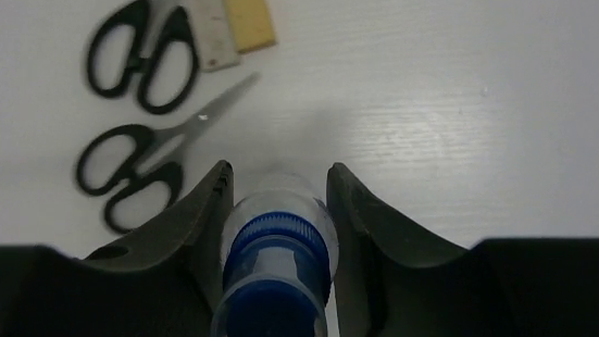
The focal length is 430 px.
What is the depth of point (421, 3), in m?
0.228
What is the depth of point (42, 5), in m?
0.244
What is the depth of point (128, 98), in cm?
23.5
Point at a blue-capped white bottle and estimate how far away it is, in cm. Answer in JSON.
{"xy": [278, 250], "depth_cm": 8.4}
